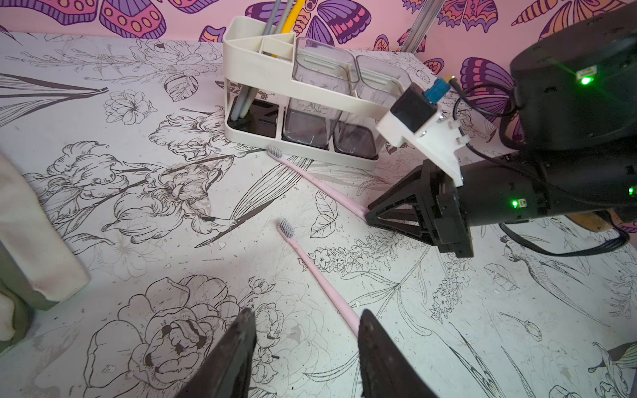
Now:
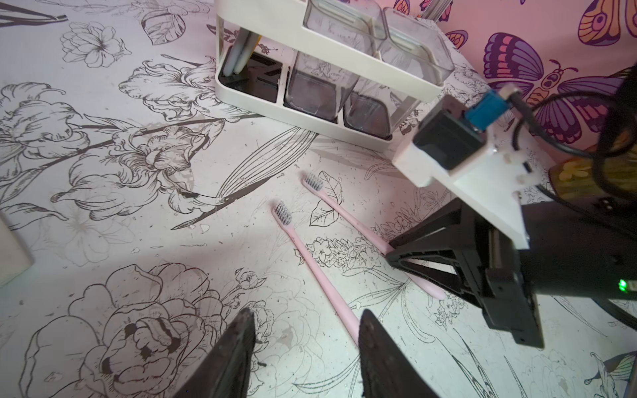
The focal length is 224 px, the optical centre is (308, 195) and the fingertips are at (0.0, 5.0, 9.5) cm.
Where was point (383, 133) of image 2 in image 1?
[370, 154]
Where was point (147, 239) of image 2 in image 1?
[176, 256]
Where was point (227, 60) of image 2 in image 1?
[234, 108]
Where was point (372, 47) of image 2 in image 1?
[349, 88]
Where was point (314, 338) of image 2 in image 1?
[320, 334]
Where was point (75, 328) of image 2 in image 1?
[123, 329]
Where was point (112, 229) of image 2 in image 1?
[149, 250]
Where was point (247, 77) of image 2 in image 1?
[251, 119]
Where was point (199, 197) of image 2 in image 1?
[216, 220]
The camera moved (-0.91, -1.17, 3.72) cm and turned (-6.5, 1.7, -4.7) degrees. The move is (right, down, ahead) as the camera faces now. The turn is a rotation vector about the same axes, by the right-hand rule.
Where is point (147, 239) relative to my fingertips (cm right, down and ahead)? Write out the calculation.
In image 1: (176, 256)
Lens distortion: small
Without the rotation = (176, 256) rotated by (6.5, -1.7, 4.7) degrees = (166, 219)
Disparity in y = 219 − 239 = -20 px
Pixels from centre = 219 − 195 = 24 px
Depth = (focal length × move down − pixels from centre × move ahead) / disparity = (224 × (-1.17) − 24 × 3.72) / (-20) = (-262.08 − 89.28) / (-20) = -351.36 / (-20) = 17.6 cm
Right of the camera ≈ -12.6 cm
Down from the camera ≈ 3.3 cm
Offset = (right, down, depth) − fingertips = (-12.6, 3.3, 17.6) − (0.0, 5.0, 9.5) = (-12.6, -1.7, 8.1) cm
If I closed now, would that point be between the fingertips? no
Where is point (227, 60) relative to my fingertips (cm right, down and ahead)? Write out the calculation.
In image 1: (234, 108)
Lens distortion: small, but non-square pixels can throw off triangulation
Depth ≈ 24.0 cm
Right of the camera ≈ -8.6 cm
Down from the camera ≈ -13.5 cm
Offset = (right, down, depth) − fingertips = (-8.6, -13.5, 24.0) − (0.0, 5.0, 9.5) = (-8.6, -18.5, 14.5) cm
If I closed now, would that point be between the fingertips? no
